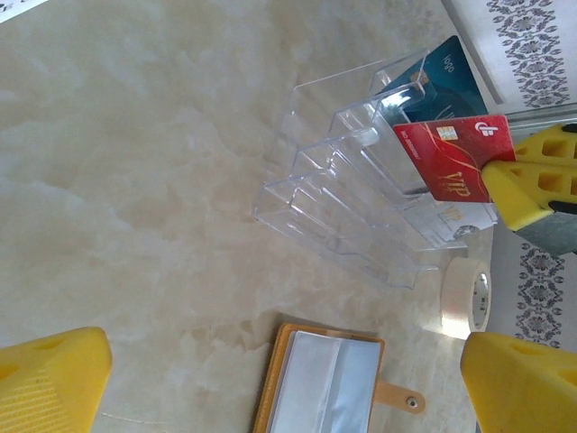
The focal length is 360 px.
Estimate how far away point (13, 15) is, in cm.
13.9
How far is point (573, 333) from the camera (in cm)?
62.9
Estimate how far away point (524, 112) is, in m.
0.732
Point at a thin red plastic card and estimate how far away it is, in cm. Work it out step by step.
Location: (451, 154)
Edge pixels: (415, 165), (514, 156)
Apparent size = sqrt((514 - 415)**2 + (165 - 156)**2) = 99 px
Real size ~ 5.2 cm
Distance = focal length * real size / apparent size = 360 * 5.2 / 99 = 18.9 cm
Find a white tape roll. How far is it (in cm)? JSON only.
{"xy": [466, 293], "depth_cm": 46.9}
